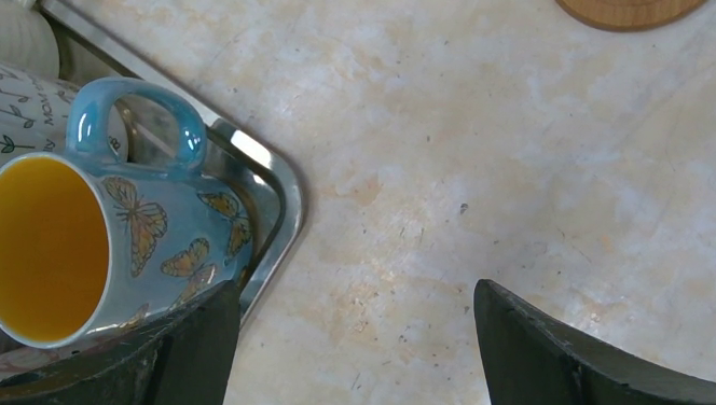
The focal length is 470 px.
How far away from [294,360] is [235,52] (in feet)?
0.664

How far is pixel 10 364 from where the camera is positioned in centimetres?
24.4

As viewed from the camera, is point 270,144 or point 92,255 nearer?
point 92,255

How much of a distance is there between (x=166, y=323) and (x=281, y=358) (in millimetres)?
202

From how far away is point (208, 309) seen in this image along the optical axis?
0.116 metres

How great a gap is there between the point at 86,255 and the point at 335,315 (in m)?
0.140

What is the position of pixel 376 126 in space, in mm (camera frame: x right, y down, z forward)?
(11, -44, 277)

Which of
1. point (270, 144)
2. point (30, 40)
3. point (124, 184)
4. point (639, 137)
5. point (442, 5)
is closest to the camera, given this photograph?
point (124, 184)

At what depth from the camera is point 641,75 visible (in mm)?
232

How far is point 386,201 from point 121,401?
21.0 centimetres

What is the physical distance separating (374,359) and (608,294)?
133mm

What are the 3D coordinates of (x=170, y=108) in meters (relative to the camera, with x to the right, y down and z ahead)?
(-0.105, -0.053, 0.266)

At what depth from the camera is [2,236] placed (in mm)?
221

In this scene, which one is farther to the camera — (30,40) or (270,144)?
(30,40)

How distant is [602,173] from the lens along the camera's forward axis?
23.7 centimetres

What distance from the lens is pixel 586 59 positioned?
0.791 feet

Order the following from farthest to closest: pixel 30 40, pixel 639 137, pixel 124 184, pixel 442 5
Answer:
pixel 30 40 > pixel 442 5 > pixel 639 137 > pixel 124 184

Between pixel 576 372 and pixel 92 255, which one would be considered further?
pixel 92 255

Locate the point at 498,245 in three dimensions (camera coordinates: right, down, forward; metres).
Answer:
(0.077, 0.023, 0.252)

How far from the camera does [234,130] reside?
0.982 ft

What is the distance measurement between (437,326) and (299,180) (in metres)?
0.122

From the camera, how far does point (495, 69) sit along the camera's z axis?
0.841ft

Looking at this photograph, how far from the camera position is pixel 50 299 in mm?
224
